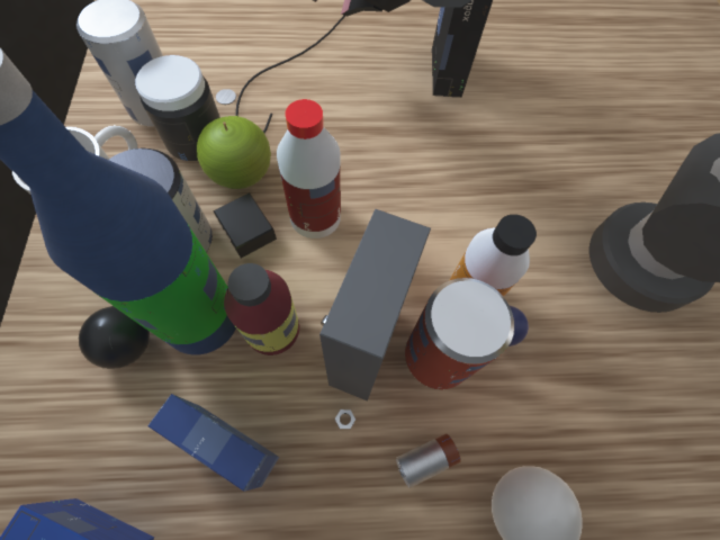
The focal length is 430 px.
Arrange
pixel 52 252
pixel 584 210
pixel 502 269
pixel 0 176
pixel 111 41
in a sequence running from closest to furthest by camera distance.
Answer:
pixel 52 252
pixel 502 269
pixel 111 41
pixel 584 210
pixel 0 176

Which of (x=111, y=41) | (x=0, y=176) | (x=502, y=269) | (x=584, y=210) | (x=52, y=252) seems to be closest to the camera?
(x=52, y=252)

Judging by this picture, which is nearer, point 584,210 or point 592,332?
point 592,332

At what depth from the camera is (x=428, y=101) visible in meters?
0.565

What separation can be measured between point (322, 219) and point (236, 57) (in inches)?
11.92

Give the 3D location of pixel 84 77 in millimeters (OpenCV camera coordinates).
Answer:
(-356, -250, 562)

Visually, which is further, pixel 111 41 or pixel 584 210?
pixel 584 210

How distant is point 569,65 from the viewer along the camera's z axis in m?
0.602

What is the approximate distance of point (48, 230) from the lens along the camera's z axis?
23.0 cm

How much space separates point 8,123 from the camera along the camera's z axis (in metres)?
0.174

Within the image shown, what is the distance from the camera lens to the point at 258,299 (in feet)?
1.055

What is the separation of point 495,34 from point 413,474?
0.591m

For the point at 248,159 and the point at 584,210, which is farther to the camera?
the point at 584,210

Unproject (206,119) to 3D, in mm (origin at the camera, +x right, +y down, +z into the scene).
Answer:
(-166, -162, 469)

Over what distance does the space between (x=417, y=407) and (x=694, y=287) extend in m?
0.299

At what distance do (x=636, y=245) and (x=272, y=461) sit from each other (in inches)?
15.84

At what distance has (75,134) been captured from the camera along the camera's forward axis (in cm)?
42.5

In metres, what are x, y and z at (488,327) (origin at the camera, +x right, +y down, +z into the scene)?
(0.093, 0.042, 0.314)

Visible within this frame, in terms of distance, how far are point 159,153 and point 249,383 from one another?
223 millimetres

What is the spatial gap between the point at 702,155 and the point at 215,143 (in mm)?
446

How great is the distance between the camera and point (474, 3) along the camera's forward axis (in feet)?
1.492

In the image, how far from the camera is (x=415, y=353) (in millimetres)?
371

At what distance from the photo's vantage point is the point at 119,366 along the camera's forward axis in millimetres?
385
